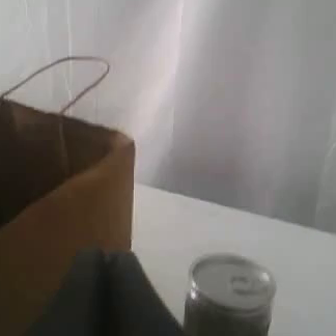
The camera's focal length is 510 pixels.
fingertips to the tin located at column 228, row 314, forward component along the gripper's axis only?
24.3 cm along the approach axis.
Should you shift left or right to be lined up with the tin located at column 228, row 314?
From what I can see, right.
